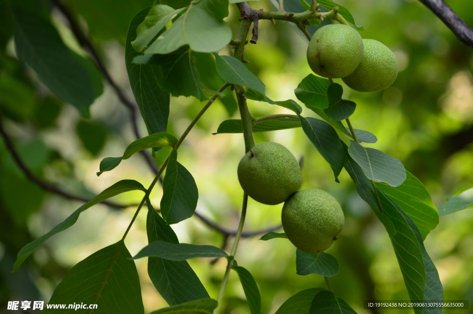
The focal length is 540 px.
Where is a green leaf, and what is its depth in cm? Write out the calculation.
Pixel: (75, 215)
Edge pixels: (12, 270), (133, 180)
Size in pixels = √((133 − 12)² + (270 − 180)²) = 151 px
Physical size ≈ 10.7 cm
Depth = focal length × physical size ÷ size in pixels = 540 × 10.7 ÷ 151 = 38.3 cm
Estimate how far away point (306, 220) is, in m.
0.364
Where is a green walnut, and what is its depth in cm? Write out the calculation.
Pixel: (312, 220)
Edge pixels: (305, 190), (319, 252)
Size in pixels = √((319 − 305)² + (252 − 190)²) = 64 px
Physical size ≈ 4.4 cm
Depth = focal length × physical size ÷ size in pixels = 540 × 4.4 ÷ 64 = 37.1 cm
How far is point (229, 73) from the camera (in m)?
0.338
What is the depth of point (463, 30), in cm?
45.8
